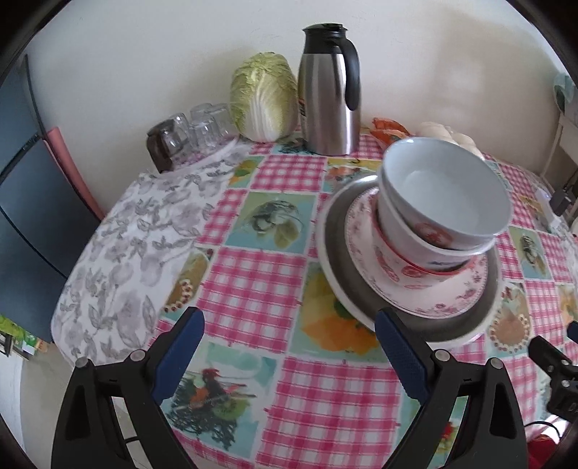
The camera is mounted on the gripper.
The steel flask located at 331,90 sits 31.4 centimetres from the camera.
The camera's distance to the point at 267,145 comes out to 47.3 centimetres.
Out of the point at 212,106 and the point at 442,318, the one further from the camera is the point at 212,106.
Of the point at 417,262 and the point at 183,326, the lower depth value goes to the point at 183,326.
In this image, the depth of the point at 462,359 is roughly 16.8 centimetres.
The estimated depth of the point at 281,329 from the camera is 22.6 centimetres.
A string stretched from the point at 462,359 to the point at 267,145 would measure 53.5 centimetres.
